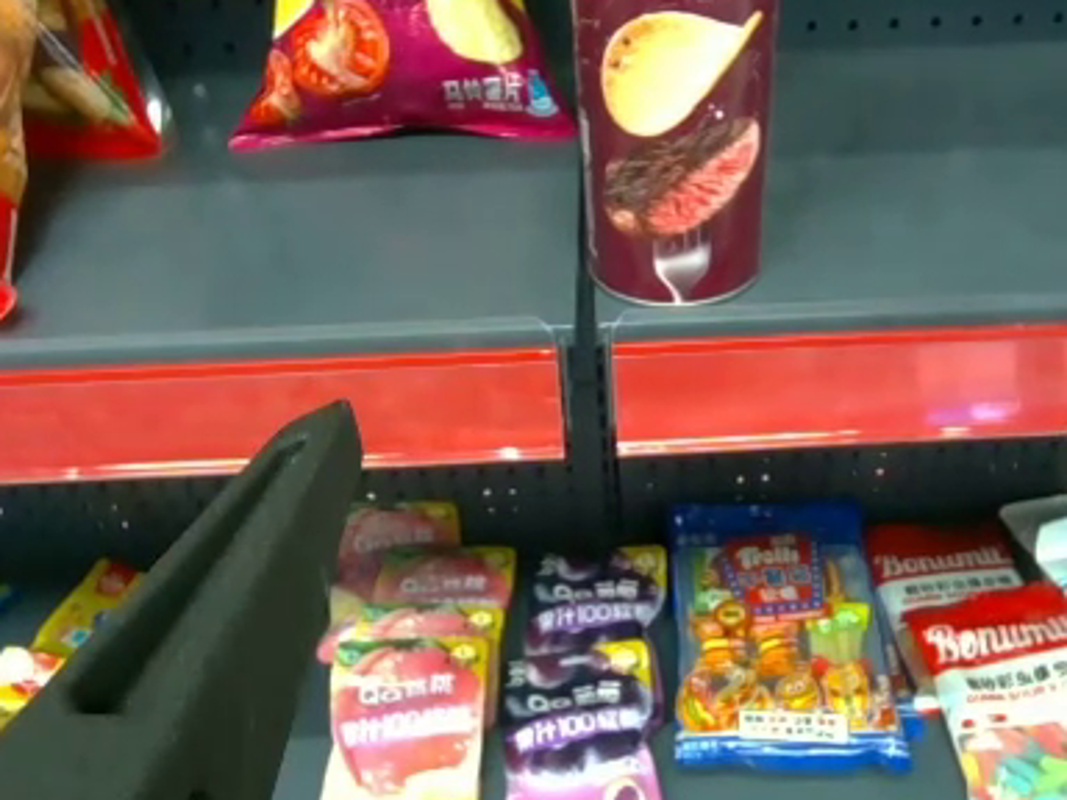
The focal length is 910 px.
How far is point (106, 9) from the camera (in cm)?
44.0
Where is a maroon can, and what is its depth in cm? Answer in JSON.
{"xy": [671, 18], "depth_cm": 26.6}
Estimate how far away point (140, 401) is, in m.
0.316
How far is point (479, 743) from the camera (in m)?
0.624
